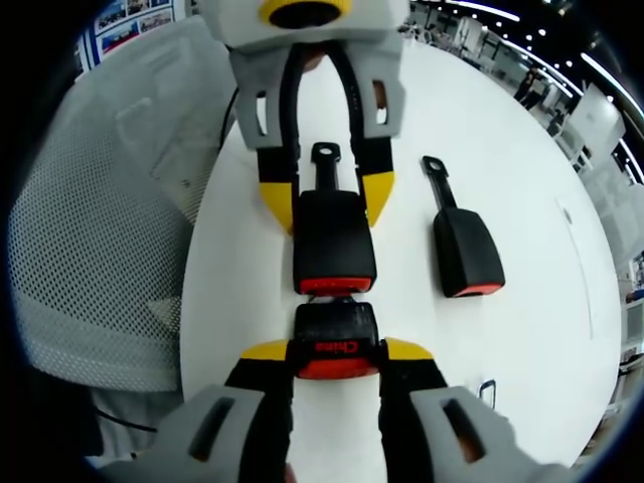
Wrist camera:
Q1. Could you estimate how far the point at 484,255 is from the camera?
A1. 13.2 centimetres

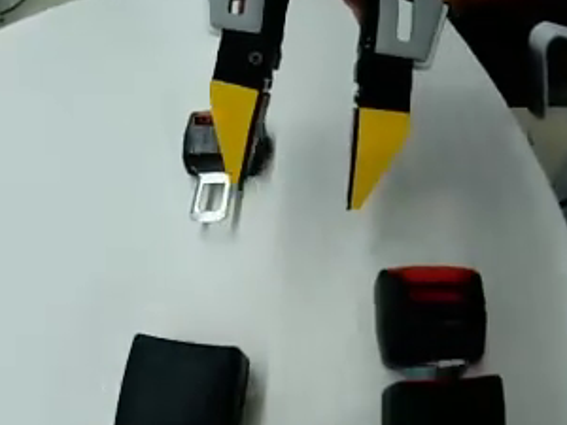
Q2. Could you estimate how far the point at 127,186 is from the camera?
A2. 24.5 centimetres

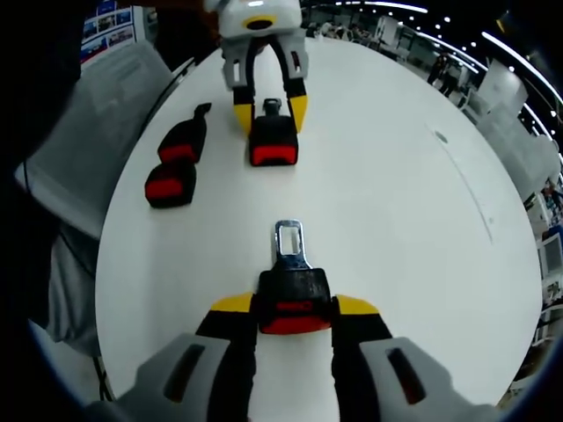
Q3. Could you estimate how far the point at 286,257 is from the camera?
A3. 14.0 centimetres

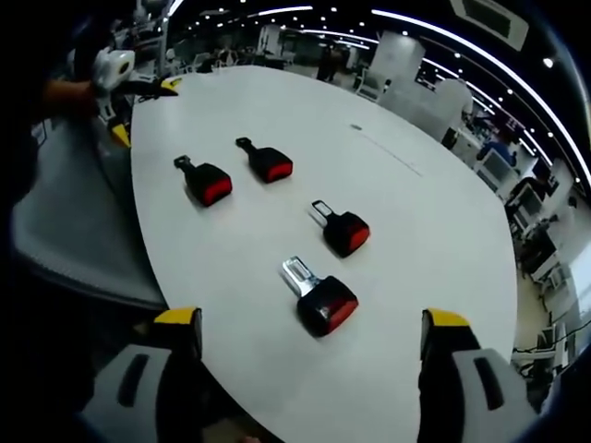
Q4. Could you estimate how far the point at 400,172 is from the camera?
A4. 42.1 centimetres

